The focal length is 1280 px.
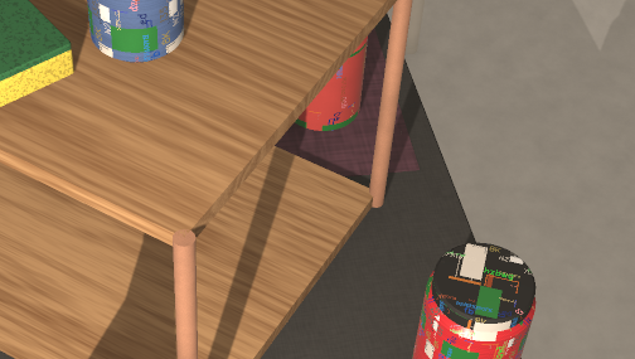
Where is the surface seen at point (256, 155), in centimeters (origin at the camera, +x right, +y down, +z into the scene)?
(-4.1, -1.6, 86.7)

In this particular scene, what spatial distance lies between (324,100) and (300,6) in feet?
0.82

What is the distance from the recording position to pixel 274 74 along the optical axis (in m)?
0.92

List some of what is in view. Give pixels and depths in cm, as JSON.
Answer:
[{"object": "jar", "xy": [471, 333], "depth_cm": 94.3}]

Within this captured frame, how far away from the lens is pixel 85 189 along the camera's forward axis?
32.83 inches

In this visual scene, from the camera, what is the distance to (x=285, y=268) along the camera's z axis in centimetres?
111.6

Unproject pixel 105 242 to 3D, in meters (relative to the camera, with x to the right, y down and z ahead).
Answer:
(-0.187, 0.055, 1.125)

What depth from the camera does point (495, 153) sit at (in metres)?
2.28

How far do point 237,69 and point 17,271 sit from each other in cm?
31.0

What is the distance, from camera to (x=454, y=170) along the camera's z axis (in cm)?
224.8

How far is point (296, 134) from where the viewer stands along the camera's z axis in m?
1.25

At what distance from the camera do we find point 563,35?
8.254 ft

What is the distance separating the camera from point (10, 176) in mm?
1171
